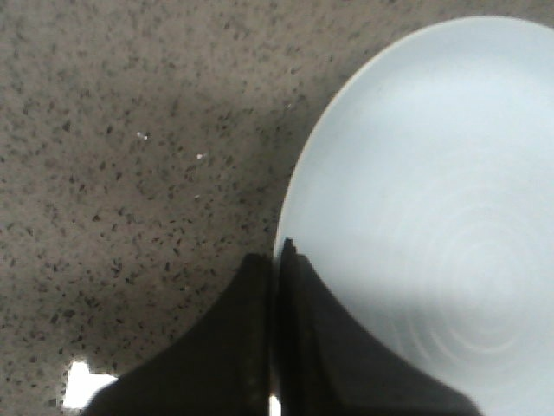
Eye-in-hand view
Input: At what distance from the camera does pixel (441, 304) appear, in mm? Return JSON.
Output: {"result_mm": 169}
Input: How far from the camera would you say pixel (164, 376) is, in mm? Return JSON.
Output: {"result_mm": 63}
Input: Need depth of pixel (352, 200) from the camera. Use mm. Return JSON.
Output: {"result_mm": 163}
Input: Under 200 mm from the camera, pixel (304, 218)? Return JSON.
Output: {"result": true}
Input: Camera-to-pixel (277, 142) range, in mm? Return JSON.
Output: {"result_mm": 176}
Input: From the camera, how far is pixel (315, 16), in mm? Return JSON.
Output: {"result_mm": 188}
